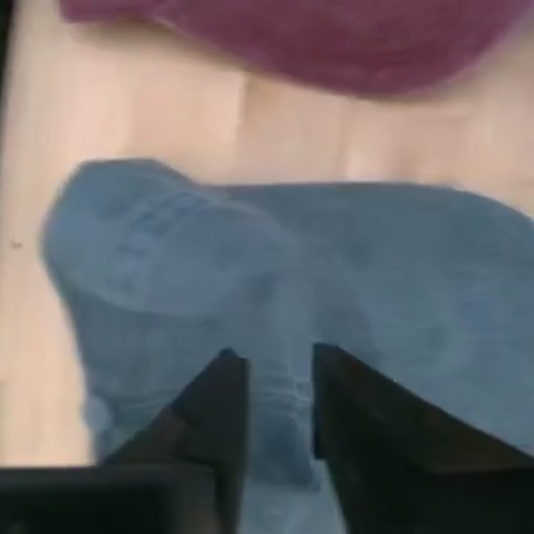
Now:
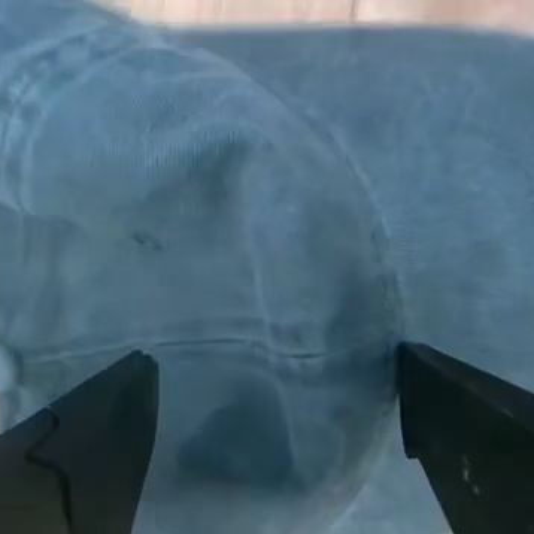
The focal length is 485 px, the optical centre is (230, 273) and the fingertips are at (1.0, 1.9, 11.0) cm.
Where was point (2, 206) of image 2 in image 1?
[113, 306]
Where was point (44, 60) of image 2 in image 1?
[152, 218]
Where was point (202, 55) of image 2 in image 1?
[247, 212]
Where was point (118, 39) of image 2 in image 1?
[193, 201]
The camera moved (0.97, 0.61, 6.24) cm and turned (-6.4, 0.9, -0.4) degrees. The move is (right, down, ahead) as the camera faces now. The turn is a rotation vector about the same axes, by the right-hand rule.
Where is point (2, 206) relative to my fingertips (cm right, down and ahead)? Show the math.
Match in image 1: (113, 306)
Lens distortion: small
Corrected for the turn = (113, 306) rotated by (6.4, -0.9, 0.4) degrees = (105, 251)
Disparity in x = 105 - 2 = 103 px
Pixels from centre = 105 - 230 = -125 px
Depth = (focal length * move right - pixels from centre * move ahead) / disparity = (485 * 0.97 - (-125) * 6.24) / 103 = (470.45 - (-780)) / 103 = 1250.45 / 103 = 12.1 cm
Right of the camera = (x - centre x) * depth / focal length = (2 - 230) * 12.1 / 485 = -5.7 cm
Down from the camera = (y - centre y) * depth / focal length = (206 - 273) * 12.1 / 485 = -1.7 cm
From the fingertips = (right, down, depth) - fingertips = (-5.7, -1.7, 12.1) - (1.0, 1.9, 11.0) = (-6.7, -3.6, 1.1) cm
If I closed now, would that point be between the fingertips? no
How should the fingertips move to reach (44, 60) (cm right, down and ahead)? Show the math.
Match in image 1: (152, 218)
Lens distortion: small
Corrected for the turn = (152, 218) rotated by (6.4, -0.9, 0.4) degrees = (143, 161)
Disparity in y = 161 - 60 = 101 px
Pixels from centre = 161 - 273 = -112 px
Depth = (focal length * move down - pixels from centre * move ahead) / disparity = (485 * 0.61 - (-112) * 6.24) / 101 = (295.85 - (-698.88)) / 101 = 994.73 / 101 = 9.8 cm
Right of the camera = (x - centre x) * depth / focal length = (44 - 230) * 9.8 / 485 = -3.8 cm
Down from the camera = (y - centre y) * depth / focal length = (60 - 273) * 9.8 / 485 = -4.3 cm
From the fingertips = (right, down, depth) - fingertips = (-3.8, -4.3, 9.8) - (1.0, 1.9, 11.0) = (-4.8, -6.2, -1.2) cm
If I closed now, would that point be between the fingertips? no
